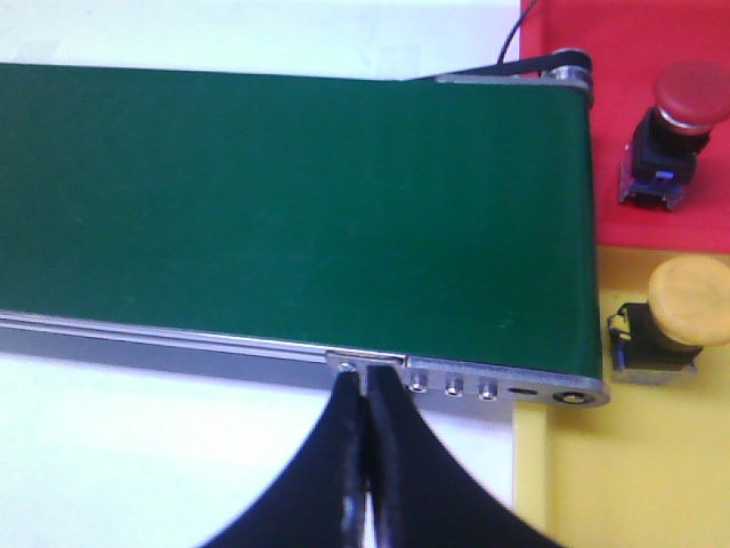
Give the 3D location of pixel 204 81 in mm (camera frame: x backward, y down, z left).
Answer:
(-307, -97, 85)

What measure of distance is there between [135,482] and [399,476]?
0.831 ft

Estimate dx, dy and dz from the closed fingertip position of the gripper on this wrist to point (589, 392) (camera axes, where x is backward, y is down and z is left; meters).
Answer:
(-0.104, 0.019, -0.086)

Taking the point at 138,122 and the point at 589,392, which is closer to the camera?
the point at 589,392

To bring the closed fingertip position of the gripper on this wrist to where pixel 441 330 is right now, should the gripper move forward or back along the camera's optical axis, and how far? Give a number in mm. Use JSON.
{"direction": "forward", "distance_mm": 117}

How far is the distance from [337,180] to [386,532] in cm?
21.3

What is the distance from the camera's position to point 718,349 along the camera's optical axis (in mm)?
287

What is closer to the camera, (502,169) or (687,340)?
(687,340)

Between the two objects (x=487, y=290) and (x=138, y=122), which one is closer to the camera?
(x=487, y=290)

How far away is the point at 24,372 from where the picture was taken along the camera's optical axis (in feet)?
1.040

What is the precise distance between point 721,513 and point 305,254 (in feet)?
0.725

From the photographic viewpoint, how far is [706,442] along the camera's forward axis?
268mm

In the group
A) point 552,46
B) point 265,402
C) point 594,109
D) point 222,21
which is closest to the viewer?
point 265,402

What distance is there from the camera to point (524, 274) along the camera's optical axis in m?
0.241

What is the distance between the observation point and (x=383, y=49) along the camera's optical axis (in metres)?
0.409

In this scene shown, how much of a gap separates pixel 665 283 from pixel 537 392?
6.6 cm

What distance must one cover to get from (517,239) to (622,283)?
9.3 cm

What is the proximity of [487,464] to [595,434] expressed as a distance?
5.4 centimetres

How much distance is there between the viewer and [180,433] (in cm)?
29.4

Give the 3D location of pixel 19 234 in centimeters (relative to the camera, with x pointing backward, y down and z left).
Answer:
(-27.3, -1.3, 16.5)

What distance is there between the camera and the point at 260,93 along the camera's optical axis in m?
0.301

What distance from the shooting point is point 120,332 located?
0.821 feet

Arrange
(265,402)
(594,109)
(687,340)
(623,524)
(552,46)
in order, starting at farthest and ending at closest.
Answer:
1. (552,46)
2. (594,109)
3. (265,402)
4. (623,524)
5. (687,340)

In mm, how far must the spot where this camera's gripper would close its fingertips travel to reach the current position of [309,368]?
181

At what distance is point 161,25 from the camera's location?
44.0cm

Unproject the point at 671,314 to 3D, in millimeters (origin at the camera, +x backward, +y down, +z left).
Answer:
(-219, 21, -119)

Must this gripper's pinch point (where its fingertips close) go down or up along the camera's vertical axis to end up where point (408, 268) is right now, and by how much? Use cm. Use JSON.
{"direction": "up", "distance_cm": 2.8}
